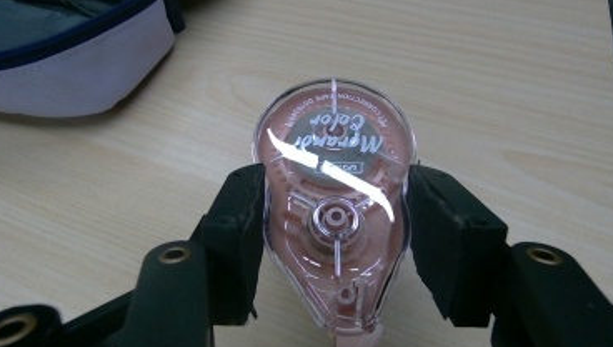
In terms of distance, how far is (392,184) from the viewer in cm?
9.8

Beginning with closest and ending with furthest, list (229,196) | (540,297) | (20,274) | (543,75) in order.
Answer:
(540,297)
(229,196)
(20,274)
(543,75)

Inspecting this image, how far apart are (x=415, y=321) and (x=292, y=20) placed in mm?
201

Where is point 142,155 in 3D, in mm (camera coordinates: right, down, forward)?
(-85, -9, 187)

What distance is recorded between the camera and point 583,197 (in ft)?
0.546

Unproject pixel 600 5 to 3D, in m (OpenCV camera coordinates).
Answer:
(0.203, -0.116, 0.248)

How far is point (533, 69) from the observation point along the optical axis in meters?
0.214

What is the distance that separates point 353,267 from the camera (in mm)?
84

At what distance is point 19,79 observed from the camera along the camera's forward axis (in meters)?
0.164

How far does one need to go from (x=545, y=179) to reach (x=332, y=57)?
134 millimetres

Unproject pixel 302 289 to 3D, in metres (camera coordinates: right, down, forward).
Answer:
(-0.001, 0.026, 0.082)

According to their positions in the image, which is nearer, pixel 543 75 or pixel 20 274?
pixel 20 274

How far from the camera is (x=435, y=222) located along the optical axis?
0.079 metres

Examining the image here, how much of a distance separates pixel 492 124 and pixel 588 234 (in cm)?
6.7

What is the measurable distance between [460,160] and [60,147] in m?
0.208

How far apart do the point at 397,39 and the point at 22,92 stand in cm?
20.9

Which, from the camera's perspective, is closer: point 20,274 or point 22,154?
point 20,274

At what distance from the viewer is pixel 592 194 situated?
167 millimetres

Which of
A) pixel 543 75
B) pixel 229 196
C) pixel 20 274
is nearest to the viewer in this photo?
pixel 229 196

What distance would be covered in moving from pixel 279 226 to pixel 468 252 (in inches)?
1.78

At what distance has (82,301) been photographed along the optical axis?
14.7cm

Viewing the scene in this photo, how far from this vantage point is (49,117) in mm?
185

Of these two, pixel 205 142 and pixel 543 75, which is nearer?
pixel 205 142
